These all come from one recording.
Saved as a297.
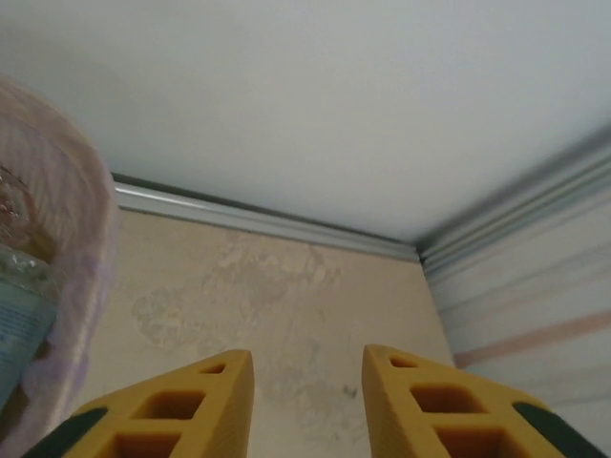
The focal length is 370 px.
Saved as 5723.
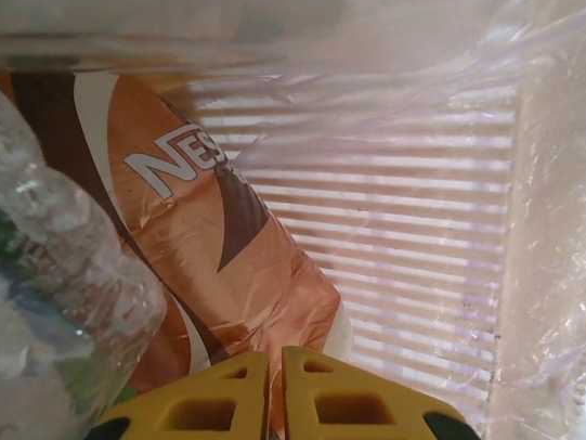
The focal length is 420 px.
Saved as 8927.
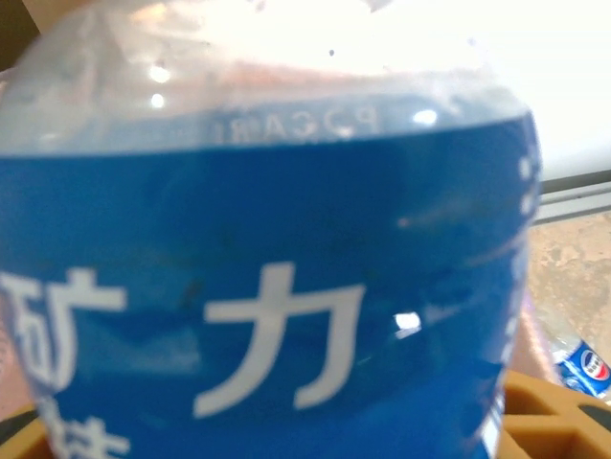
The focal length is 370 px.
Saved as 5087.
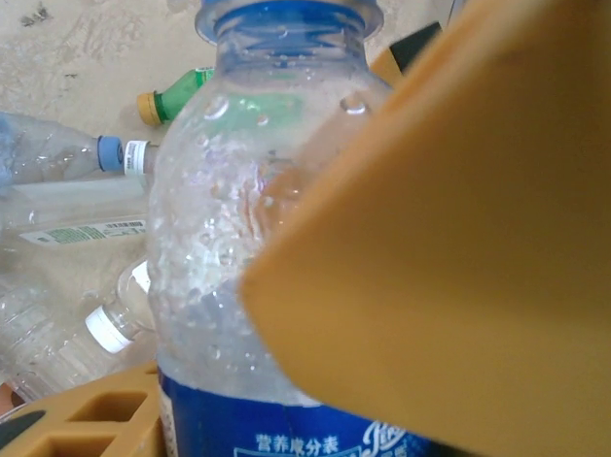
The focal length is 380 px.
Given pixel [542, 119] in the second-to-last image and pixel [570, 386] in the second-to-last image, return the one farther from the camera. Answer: Pixel [542, 119] in the second-to-last image.
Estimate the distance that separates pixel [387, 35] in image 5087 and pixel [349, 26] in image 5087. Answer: About 49.0 centimeters, straight-line.
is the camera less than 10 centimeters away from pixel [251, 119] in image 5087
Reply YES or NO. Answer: YES
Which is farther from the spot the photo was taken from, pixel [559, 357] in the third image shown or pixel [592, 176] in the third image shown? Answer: That's pixel [592, 176] in the third image shown.
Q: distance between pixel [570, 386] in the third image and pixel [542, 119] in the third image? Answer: I'd say 32.1 centimeters.
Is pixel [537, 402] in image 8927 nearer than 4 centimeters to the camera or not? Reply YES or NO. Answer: NO
